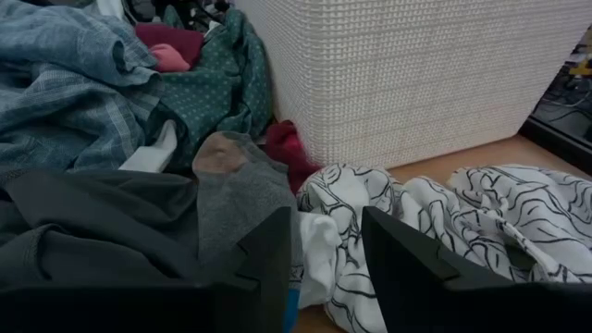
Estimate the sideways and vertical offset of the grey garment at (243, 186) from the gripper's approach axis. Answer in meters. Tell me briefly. Shift 0.054 m left and 0.037 m down.
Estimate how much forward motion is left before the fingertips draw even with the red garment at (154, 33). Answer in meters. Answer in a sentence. Measured along the approach axis, the fingertips are short of the red garment at (154, 33) by 0.258 m.
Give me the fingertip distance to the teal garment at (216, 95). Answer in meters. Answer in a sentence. The Euclidean distance from the gripper fingertips to the teal garment at (216, 95) is 0.232 m.
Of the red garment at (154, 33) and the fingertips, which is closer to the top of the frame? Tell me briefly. The red garment at (154, 33) is nearer the top of the frame than the fingertips.
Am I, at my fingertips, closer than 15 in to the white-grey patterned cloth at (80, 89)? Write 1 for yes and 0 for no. 1
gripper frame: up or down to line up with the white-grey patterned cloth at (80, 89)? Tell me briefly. Move the gripper up.
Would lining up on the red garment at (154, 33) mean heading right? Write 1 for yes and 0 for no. 0
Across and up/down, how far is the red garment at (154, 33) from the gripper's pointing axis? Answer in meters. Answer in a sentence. It's 0.169 m left and 0.079 m up in the gripper's frame.
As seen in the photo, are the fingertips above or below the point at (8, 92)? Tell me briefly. In the photo, the fingertips are below the point at (8, 92).
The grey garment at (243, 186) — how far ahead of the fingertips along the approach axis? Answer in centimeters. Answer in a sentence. Moving straight along its axis, the tool tip reaches the level of the grey garment at (243, 186) after 11.3 cm.
